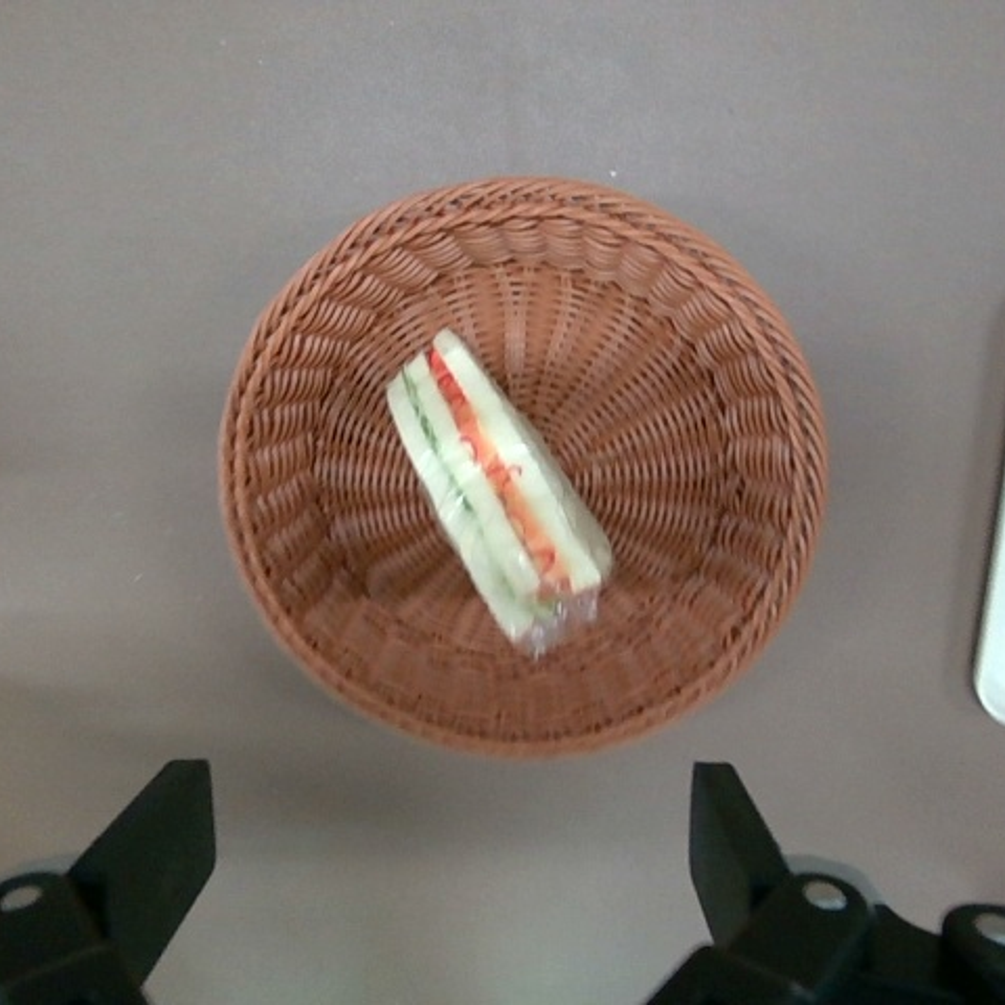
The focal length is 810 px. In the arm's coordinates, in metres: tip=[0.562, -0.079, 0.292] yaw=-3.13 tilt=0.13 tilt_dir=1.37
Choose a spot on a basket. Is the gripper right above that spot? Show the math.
Basket: pixel (622, 329)
Going straight down, the gripper lands at: (499, 506)
Gap right in the picture ≈ 0.059 m
Gap up in the picture ≈ 0.067 m
Picture right, in the arm's axes = (cos(yaw), sin(yaw)) = (cos(-3.13), sin(-3.13)) = (-1.000, -0.012)
Picture up, in the arm's axes = (-sin(yaw), cos(yaw)) = (0.012, -1.000)
Move = gap right × picture right + gap up × picture up = 0.059 × (-1.000, -0.012) + 0.067 × (0.012, -1.000) = (-0.058, -0.068) m
New position = tip + move = (0.562, -0.079) + (-0.058, -0.068) = (0.504, -0.147) m
Distance to move = √((-0.058)² + (-0.068)²) = 0.089 m
Lined up (within 0.02 m)? 0.089 ≥ 0.02, so no
